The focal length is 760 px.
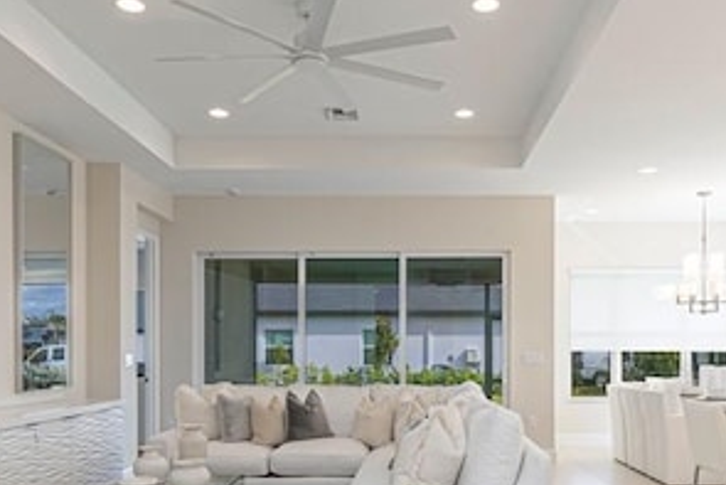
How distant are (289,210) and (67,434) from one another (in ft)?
12.4

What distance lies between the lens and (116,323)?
657 cm

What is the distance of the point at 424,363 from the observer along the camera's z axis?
8297 mm

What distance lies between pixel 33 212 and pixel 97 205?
1060mm

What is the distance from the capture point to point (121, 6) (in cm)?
454

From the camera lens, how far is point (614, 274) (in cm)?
996

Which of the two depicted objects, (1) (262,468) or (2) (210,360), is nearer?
(1) (262,468)

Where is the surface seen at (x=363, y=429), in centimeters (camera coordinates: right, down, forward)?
(0, 150, 591)

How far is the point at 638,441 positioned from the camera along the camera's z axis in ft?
23.5

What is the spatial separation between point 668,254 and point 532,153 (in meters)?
4.25

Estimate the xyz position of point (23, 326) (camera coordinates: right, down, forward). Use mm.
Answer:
(-2416, 621, 5521)

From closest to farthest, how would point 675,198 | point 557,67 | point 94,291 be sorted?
point 557,67
point 94,291
point 675,198

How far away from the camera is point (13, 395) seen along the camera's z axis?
17.4ft

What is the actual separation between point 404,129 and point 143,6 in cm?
291

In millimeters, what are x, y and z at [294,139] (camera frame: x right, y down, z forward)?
(-624, -916, 7280)

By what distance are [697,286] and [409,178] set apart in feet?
10.7

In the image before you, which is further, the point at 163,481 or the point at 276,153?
the point at 276,153

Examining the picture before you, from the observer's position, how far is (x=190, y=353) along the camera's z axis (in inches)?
326

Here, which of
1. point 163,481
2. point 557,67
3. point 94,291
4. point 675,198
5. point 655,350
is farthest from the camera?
point 655,350

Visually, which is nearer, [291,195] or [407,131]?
[407,131]

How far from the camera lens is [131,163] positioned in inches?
275

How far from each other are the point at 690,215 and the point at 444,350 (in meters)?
3.75

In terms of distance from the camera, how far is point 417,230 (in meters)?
8.31
